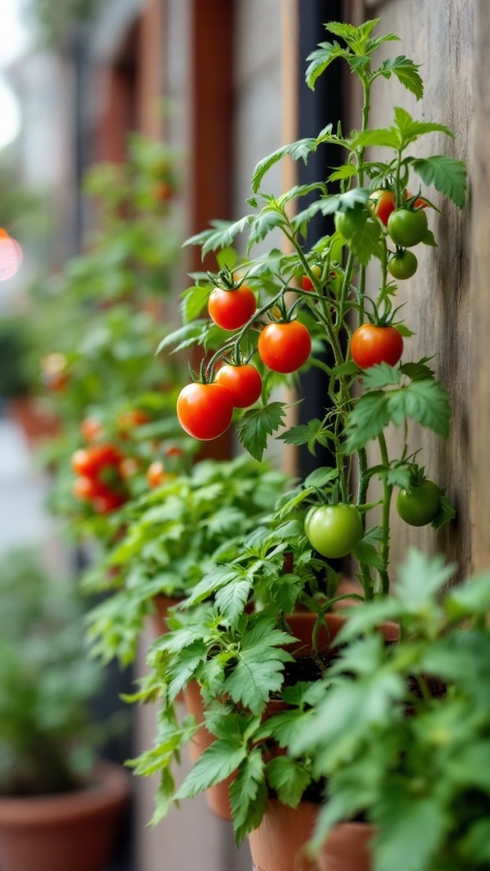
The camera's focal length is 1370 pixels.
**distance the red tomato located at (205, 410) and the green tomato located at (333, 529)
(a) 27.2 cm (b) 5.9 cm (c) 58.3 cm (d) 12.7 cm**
(d) 12.7 cm

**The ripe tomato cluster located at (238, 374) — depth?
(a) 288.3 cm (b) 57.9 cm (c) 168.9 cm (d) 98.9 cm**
(d) 98.9 cm

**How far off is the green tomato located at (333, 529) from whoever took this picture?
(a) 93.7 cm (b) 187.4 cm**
(a) 93.7 cm

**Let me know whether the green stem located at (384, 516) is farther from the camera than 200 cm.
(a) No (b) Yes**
(a) No

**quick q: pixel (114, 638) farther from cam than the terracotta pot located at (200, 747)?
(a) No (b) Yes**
(b) Yes

